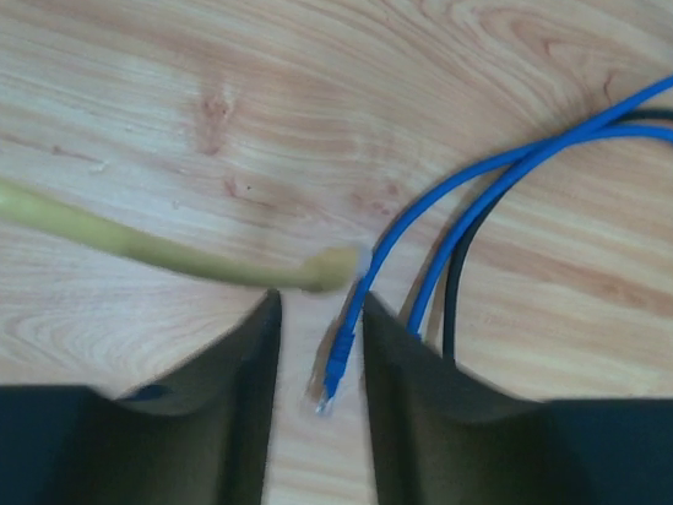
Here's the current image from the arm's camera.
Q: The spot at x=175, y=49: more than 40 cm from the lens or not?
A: No.
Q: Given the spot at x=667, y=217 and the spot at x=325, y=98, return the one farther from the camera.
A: spot at x=667, y=217
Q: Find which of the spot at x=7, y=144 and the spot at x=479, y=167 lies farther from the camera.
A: spot at x=479, y=167
